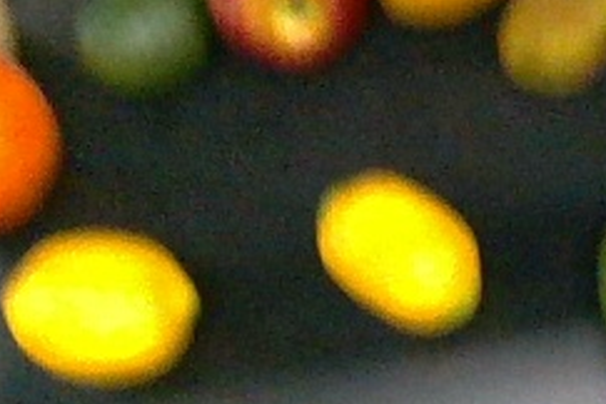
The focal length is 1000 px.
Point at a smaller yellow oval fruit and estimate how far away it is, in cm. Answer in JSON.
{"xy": [397, 250], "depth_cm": 42.1}
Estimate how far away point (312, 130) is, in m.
0.502
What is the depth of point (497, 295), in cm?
44.7
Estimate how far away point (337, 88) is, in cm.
50.8
